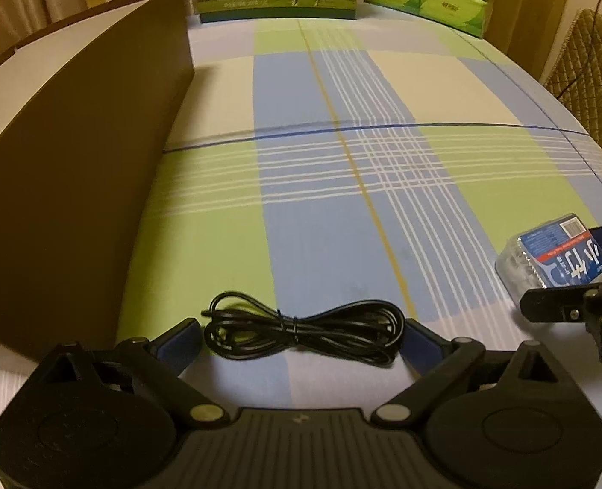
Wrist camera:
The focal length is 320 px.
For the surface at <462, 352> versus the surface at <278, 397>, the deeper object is the surface at <278, 397>.
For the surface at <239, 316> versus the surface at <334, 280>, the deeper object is the surface at <334, 280>.
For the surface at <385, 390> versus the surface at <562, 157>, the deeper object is the surface at <562, 157>.
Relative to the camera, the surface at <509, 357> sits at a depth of 80 mm.
